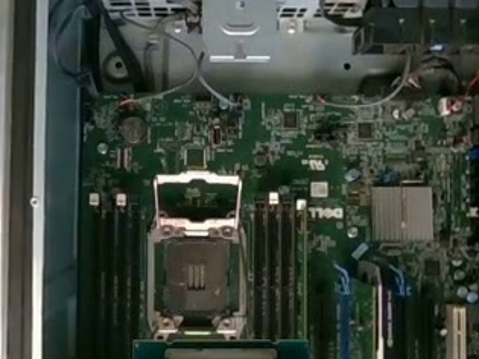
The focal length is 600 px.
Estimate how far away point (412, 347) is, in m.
0.46
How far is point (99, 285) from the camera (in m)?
0.47
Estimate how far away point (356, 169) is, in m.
0.46
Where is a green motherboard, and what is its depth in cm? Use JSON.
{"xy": [355, 262], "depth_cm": 46.4}
